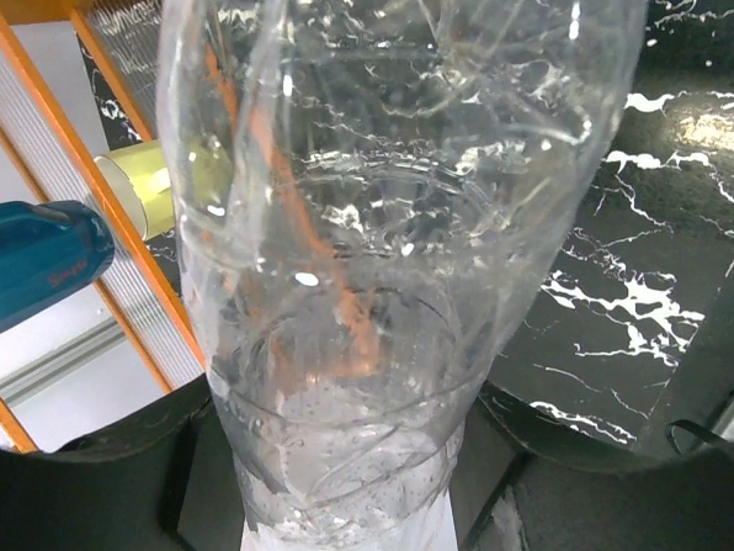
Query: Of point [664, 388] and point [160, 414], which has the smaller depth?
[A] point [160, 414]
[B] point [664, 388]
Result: [A] point [160, 414]
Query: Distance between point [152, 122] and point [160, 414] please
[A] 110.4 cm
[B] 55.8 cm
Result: [B] 55.8 cm
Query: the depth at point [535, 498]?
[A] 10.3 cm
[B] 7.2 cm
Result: [B] 7.2 cm
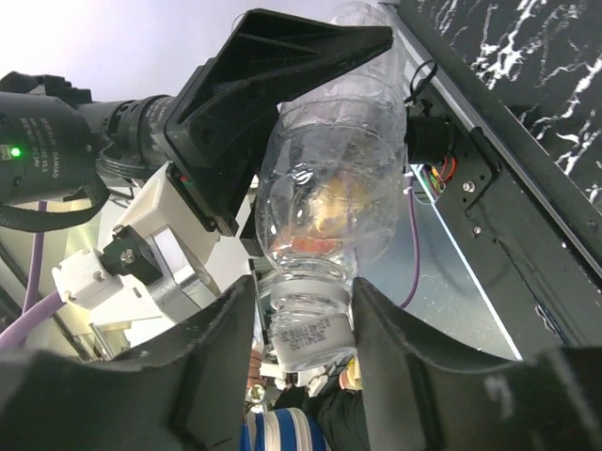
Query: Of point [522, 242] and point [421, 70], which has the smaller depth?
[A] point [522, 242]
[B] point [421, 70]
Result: [A] point [522, 242]
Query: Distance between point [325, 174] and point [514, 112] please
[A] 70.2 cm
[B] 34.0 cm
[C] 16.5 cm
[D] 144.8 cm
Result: [B] 34.0 cm
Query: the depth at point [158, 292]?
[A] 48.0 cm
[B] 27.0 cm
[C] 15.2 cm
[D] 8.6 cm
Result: [C] 15.2 cm
